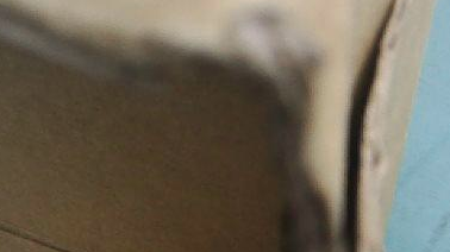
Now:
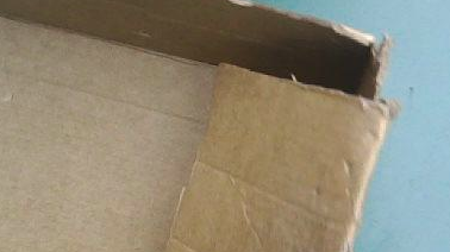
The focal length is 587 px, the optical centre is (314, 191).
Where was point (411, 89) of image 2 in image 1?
out of view
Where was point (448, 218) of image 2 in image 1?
out of view
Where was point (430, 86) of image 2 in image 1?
out of view
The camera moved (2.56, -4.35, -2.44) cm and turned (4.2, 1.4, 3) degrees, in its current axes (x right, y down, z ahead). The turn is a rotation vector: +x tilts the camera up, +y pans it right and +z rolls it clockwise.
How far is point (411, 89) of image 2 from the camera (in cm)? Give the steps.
Same point in image 1: out of view, so can't triangulate
Depth ~ 34.9 cm
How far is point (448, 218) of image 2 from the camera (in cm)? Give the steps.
Same point in image 1: out of view, so can't triangulate
Depth ~ 33.9 cm
